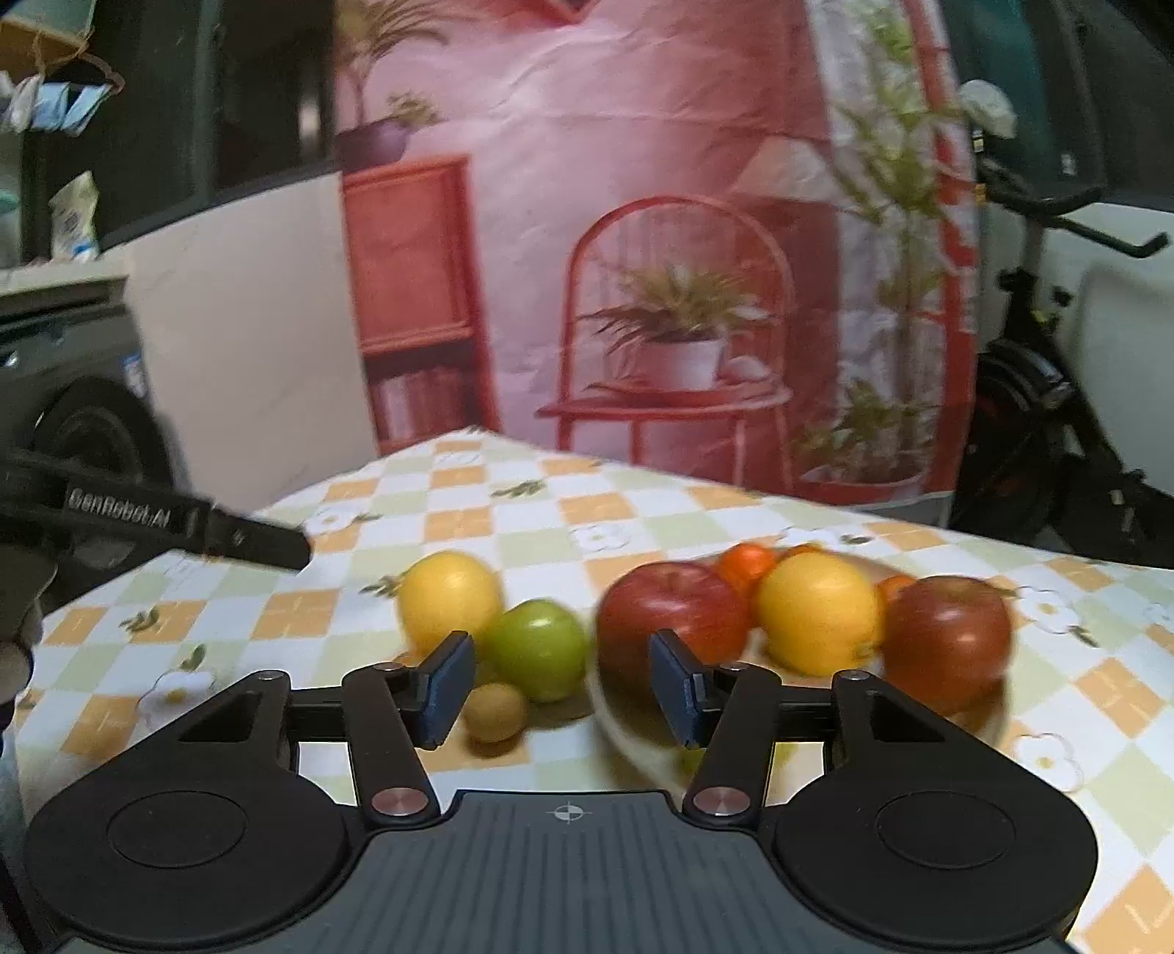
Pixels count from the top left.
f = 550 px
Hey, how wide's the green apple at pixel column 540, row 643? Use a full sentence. Width-wise, the green apple at pixel column 540, row 643 comes in at 4.3 cm.
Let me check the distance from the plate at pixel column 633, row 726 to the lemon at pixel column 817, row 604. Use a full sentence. The 3D distance between the plate at pixel column 633, row 726 and the lemon at pixel column 817, row 604 comes to 9.2 cm.
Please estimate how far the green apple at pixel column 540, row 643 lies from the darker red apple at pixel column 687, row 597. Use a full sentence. The real-world distance between the green apple at pixel column 540, row 643 and the darker red apple at pixel column 687, row 597 is approximately 6.5 cm.
